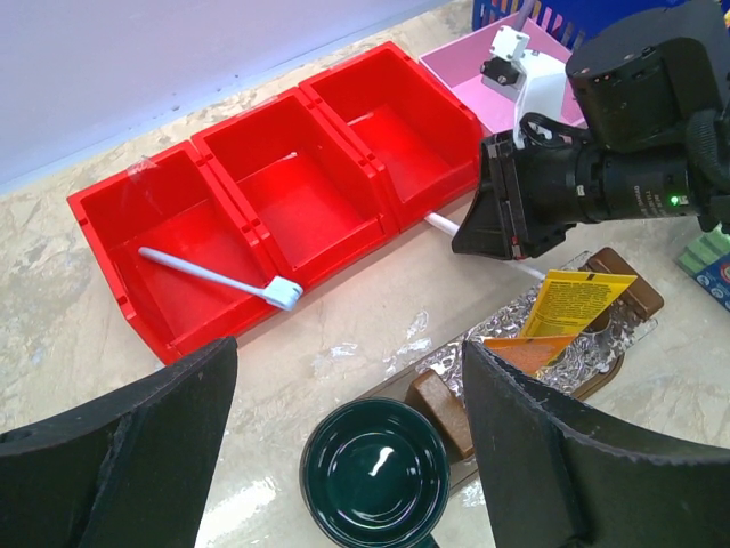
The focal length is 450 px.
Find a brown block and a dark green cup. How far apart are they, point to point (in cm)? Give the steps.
Brown block: pixel (429, 396), depth ≈ 29.0 cm
Dark green cup: pixel (373, 470), depth ≈ 32.4 cm
Difference in the image plane ≈ 7.3 cm
Depth difference = 32.4 - 29.0 = 3.4 cm
Total distance = sqrt(difference in the image plane^2 + depth difference^2) = sqrt(7.3^2 + 3.4^2) = 8.1 cm
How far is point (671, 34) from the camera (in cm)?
21.3
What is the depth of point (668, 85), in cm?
22.9
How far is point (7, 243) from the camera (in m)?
0.461
